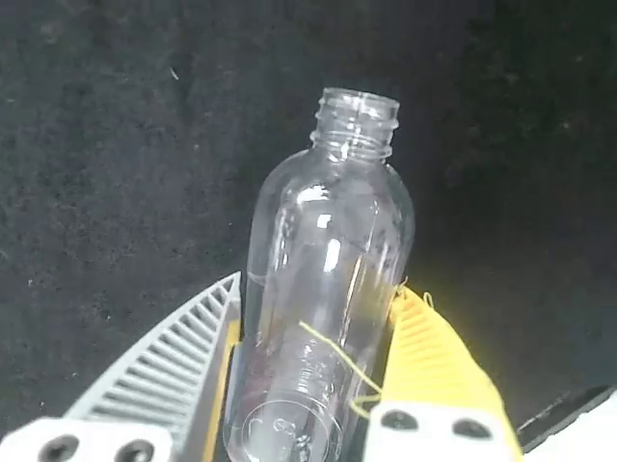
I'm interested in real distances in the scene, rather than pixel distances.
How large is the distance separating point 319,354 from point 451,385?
31 mm

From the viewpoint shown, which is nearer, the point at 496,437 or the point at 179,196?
the point at 496,437

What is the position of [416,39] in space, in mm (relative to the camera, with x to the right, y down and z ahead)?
(32, -49, 117)

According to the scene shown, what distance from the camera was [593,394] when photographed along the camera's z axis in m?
0.165

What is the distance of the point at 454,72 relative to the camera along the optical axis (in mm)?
120

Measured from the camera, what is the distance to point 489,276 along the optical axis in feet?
0.477

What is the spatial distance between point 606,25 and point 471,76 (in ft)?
0.119

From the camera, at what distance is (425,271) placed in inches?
5.71

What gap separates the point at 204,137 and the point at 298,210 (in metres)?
0.044

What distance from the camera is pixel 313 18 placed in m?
0.115

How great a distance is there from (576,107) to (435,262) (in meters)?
0.060

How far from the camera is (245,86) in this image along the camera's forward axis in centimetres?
12.2

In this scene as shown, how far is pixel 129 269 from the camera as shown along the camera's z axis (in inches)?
5.79

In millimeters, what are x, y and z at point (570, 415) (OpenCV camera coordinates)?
(105, 73, 169)

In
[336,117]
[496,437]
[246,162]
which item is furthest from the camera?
[246,162]

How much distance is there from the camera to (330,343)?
10.5cm

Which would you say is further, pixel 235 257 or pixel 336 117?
pixel 235 257

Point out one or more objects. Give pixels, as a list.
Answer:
- clear bottle [328,260]
